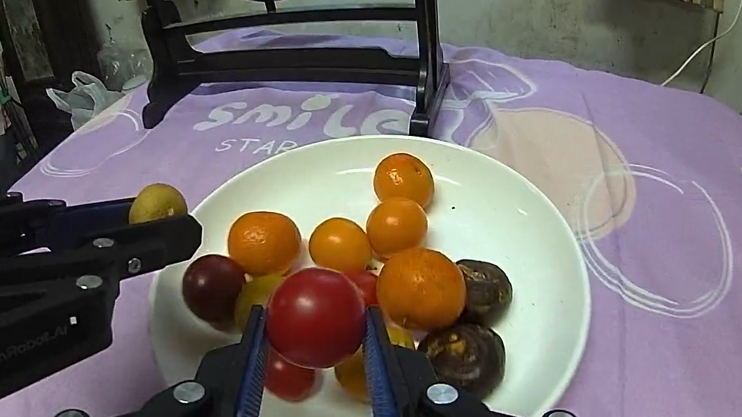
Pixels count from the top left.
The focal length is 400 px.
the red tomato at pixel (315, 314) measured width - 2.7 cm.
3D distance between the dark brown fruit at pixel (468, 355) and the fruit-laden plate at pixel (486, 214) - 12.4 cm.
